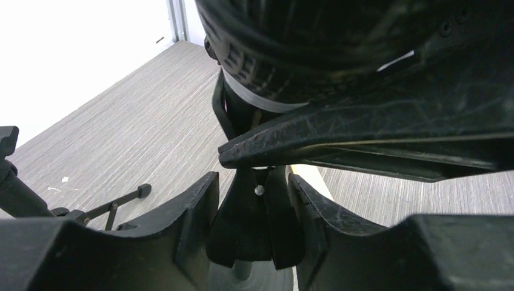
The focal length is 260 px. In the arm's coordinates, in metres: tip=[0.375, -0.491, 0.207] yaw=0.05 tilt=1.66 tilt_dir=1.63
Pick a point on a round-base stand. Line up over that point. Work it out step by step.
Round-base stand: at (252, 276)
Going straight down, the gripper lands at: (249, 272)
Gap right in the picture ≈ 0.003 m
Gap up in the picture ≈ 0.002 m
Picture right, in the arm's axes = (cos(yaw), sin(yaw)) = (cos(0.05), sin(0.05)) = (0.999, 0.050)
Picture up, in the arm's axes = (-sin(yaw), cos(yaw)) = (-0.050, 0.999)
Move = gap right · picture right + gap up · picture up = 0.003 · (0.999, 0.050) + 0.002 · (-0.050, 0.999) = (0.003, 0.002) m
New position = tip + move = (0.375, -0.491) + (0.003, 0.002) = (0.378, -0.489) m
Distance to move = √(0.003² + 0.002²) = 0.004 m
Already lined up (within 0.02 m)? 0.004 < 0.02, so yes
